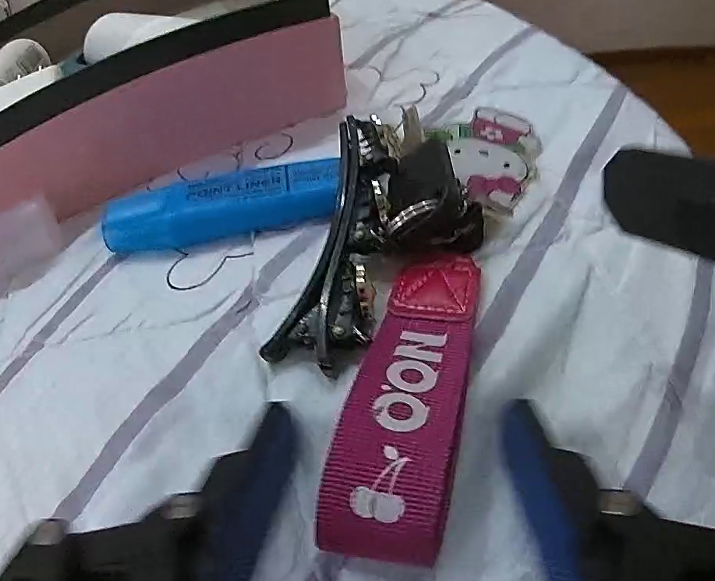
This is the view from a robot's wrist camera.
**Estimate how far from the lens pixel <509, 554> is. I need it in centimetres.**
It's about 9.3 cm away.

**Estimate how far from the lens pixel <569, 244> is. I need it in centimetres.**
It's about 14.7 cm away.

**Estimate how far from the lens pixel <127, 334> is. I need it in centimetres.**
It's about 14.3 cm away.

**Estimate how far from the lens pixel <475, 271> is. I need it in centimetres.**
It's about 14.1 cm away.

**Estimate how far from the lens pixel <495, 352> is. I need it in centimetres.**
It's about 12.6 cm away.

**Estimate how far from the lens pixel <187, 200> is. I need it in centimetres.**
It's about 15.9 cm away.

